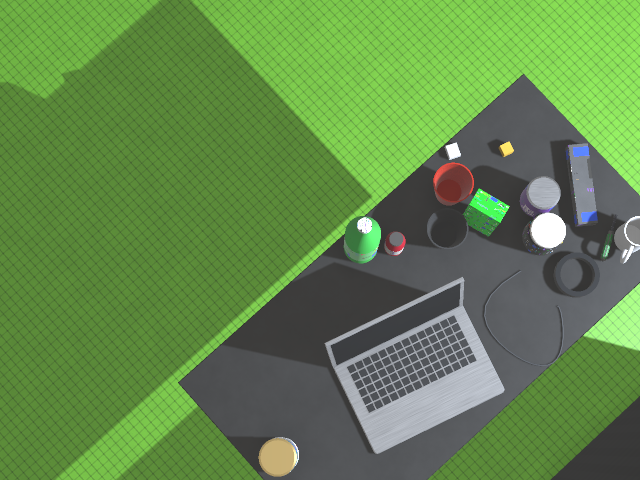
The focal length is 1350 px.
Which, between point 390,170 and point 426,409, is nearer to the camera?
point 426,409

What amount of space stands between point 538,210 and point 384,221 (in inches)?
13.50

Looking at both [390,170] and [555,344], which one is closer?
[555,344]

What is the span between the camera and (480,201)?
282.1 cm

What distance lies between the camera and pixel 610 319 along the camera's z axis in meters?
3.859

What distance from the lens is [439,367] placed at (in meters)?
2.953

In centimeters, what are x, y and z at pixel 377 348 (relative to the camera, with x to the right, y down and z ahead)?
(12.7, 23.9, 296.1)

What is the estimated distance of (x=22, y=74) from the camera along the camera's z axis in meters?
3.971

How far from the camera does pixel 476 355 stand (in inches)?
116.46

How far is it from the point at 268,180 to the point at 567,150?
45.19 inches

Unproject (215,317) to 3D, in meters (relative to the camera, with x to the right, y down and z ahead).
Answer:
(-0.300, 0.222, 3.862)

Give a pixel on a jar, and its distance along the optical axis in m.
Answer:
(544,234), 2.902 m

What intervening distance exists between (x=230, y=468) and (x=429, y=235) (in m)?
1.202

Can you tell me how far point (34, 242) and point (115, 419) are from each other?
56.5 centimetres

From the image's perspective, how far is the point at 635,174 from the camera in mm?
3922

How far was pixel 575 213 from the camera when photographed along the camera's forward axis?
2995 mm

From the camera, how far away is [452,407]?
294.1 cm
